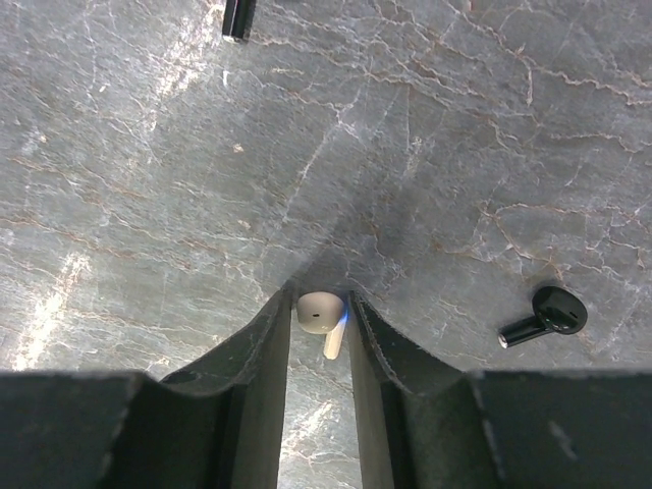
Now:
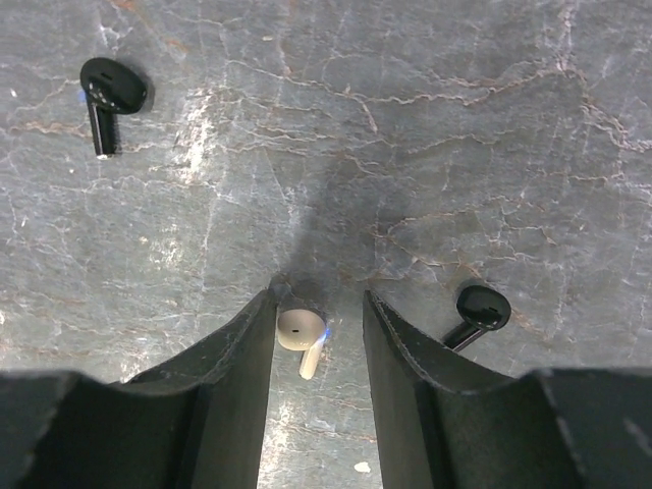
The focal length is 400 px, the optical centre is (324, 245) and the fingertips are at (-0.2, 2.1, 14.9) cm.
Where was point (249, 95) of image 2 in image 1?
[416, 20]
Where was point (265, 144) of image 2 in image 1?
[411, 81]
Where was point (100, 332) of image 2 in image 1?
[153, 235]
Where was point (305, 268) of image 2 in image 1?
[399, 225]
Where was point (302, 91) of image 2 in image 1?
[473, 35]
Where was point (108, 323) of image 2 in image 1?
[165, 228]
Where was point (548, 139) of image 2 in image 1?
out of view
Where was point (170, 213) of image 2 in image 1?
[279, 127]
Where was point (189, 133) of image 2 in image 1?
[334, 43]
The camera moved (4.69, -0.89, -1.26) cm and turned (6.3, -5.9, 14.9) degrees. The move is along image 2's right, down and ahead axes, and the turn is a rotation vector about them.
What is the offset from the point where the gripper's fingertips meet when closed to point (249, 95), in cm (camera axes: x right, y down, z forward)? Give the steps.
In image 1: (416, 20)
Lens distortion: small
Without the rotation = (416, 20) rotated by (-6.3, 5.9, -14.9) degrees = (400, 50)
Disparity in x = 400 − 249 = 151 px
Pixels from centre = 400 − 324 = 76 px
Depth = (focal length × move right − pixels from centre × move ahead) / disparity = (400 × 4.69 − 76 × (-1.26)) / 151 = (1876 − (-95.76)) / 151 = 1971.76 / 151 = 13.1 cm
Right of the camera = (x − centre x) × depth / focal length = (249 − 324) × 13.1 / 400 = -2.5 cm
Down from the camera = (y − centre y) × depth / focal length = (95 − 245) × 13.1 / 400 = -4.9 cm
Offset = (right, down, depth) − fingertips = (-2.5, -4.9, 13.1) − (-0.2, 2.1, 14.9) = (-2.3, -7.0, -1.8) cm
Between the fingers? no
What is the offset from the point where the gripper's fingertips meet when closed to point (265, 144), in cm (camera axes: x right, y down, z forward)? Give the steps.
In image 1: (411, 81)
Lens distortion: small
Without the rotation = (411, 81) rotated by (-6.3, 5.9, -14.9) degrees = (411, 105)
Disparity in x = 411 − 265 = 146 px
Pixels from centre = 411 − 324 = 87 px
Depth = (focal length × move right − pixels from centre × move ahead) / disparity = (400 × 4.69 − 87 × (-1.26)) / 146 = (1876 − (-109.62)) / 146 = 1985.62 / 146 = 13.6 cm
Right of the camera = (x − centre x) × depth / focal length = (265 − 324) × 13.6 / 400 = -2.0 cm
Down from the camera = (y − centre y) × depth / focal length = (144 − 245) × 13.6 / 400 = -3.4 cm
Offset = (right, down, depth) − fingertips = (-2.0, -3.4, 13.6) − (-0.2, 2.1, 14.9) = (-1.8, -5.5, -1.3) cm
Between the fingers? no
